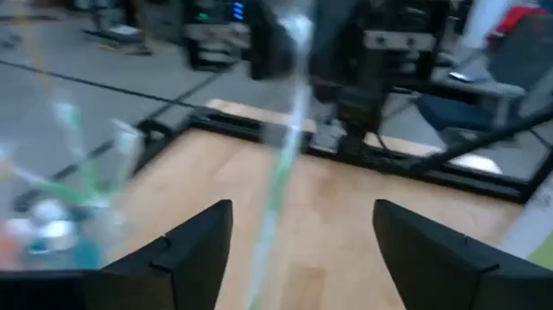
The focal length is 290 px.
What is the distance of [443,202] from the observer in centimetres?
54.0

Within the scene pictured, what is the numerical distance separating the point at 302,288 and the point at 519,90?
1.719m

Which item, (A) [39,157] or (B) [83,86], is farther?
(B) [83,86]

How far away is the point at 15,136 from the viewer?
6.356ft

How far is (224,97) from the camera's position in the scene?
2.910m

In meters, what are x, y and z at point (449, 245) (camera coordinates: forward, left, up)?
(0.068, -0.041, -0.022)

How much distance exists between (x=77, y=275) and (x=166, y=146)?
0.580 metres

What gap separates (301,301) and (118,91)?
2913 mm

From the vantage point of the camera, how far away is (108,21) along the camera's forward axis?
4250 millimetres

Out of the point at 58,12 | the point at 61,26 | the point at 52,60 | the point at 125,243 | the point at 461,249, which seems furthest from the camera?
the point at 58,12

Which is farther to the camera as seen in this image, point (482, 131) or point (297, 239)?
point (482, 131)

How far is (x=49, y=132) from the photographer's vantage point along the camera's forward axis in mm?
2036

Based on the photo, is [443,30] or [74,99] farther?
[74,99]

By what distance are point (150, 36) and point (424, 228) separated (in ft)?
15.898

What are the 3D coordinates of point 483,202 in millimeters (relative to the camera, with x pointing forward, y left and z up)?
(558, -400, -91)

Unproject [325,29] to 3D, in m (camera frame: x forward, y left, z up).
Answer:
(0.162, -0.027, 0.070)

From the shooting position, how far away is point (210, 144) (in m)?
0.613

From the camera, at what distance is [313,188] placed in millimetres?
531

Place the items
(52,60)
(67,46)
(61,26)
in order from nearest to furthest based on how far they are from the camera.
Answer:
(52,60) < (67,46) < (61,26)

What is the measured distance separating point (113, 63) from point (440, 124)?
11.033ft

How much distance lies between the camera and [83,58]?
331.7 centimetres

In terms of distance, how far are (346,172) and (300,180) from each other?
0.105 m

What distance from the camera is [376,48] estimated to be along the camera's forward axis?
0.202m
